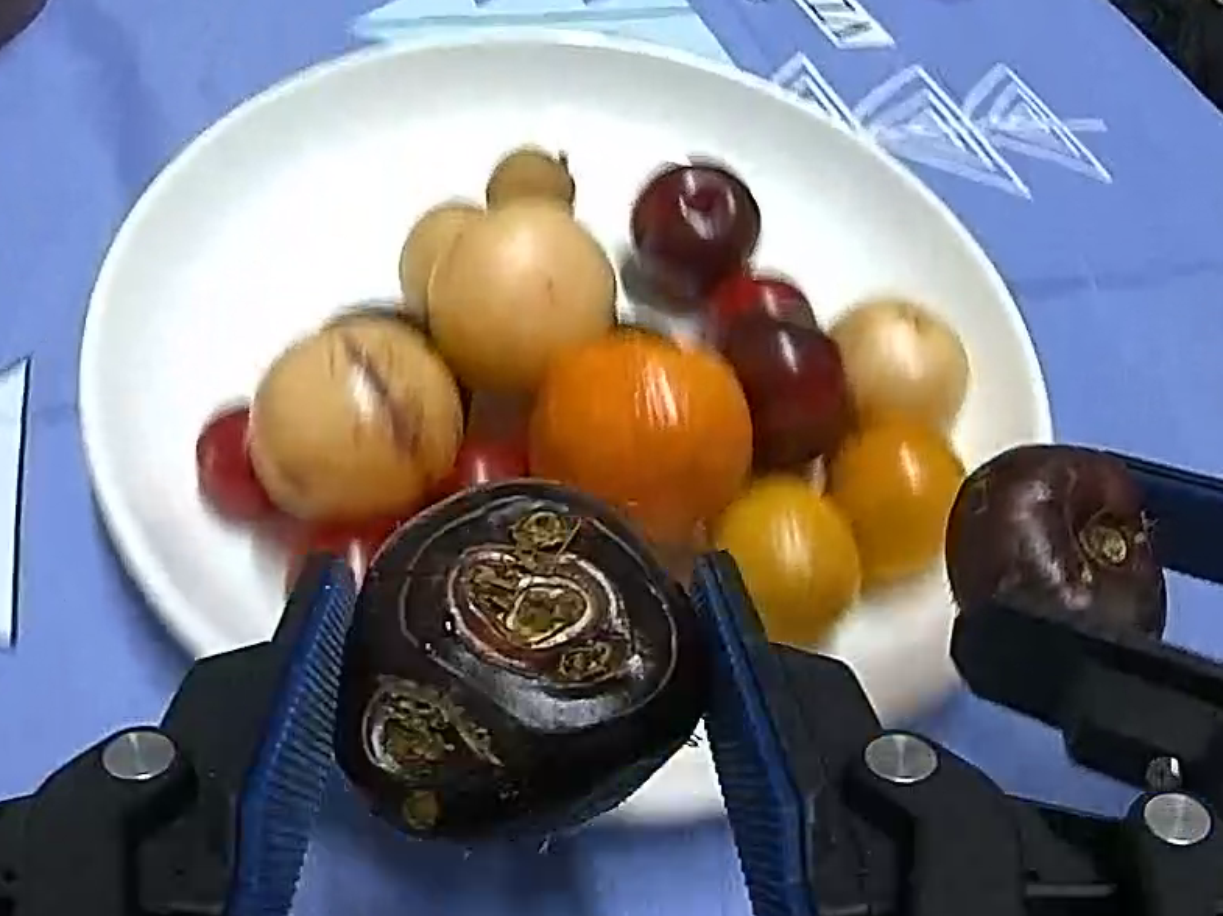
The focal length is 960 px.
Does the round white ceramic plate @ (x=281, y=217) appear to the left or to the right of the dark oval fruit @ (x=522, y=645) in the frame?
Left.
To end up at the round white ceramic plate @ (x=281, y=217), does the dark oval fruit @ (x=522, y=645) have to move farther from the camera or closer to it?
Farther.
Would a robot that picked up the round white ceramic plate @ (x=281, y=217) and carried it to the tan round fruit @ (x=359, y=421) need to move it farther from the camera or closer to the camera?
Closer.
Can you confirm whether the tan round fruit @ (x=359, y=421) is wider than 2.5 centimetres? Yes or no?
Yes.
